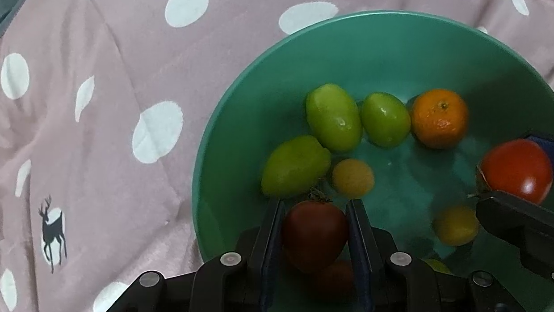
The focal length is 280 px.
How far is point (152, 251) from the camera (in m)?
0.15
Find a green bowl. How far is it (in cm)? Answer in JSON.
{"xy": [403, 55], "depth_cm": 18.5}
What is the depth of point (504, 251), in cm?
13.1
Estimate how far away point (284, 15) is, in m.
0.30
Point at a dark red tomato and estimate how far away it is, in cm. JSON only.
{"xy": [314, 232], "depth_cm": 10.3}
